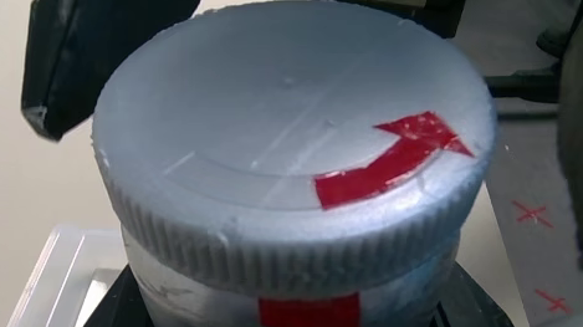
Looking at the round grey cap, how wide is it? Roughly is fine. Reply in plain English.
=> Best guess: 52 millimeters.
